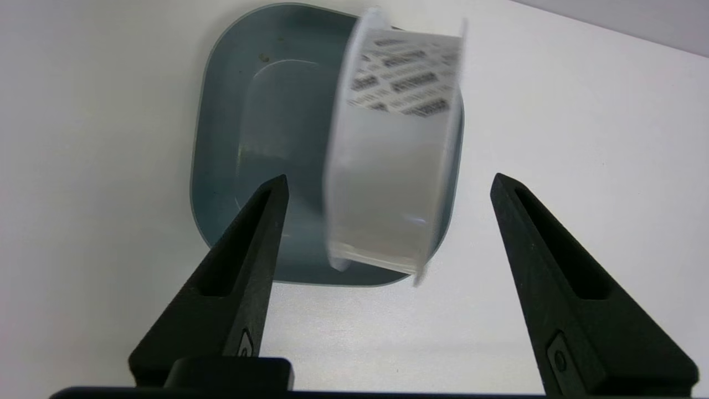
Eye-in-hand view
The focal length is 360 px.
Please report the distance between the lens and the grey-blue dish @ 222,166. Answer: ~18.5 centimetres
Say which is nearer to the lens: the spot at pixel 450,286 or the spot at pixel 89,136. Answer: the spot at pixel 89,136
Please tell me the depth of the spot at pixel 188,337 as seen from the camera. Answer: ~6.5 centimetres
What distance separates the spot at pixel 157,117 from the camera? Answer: ~18.2 centimetres
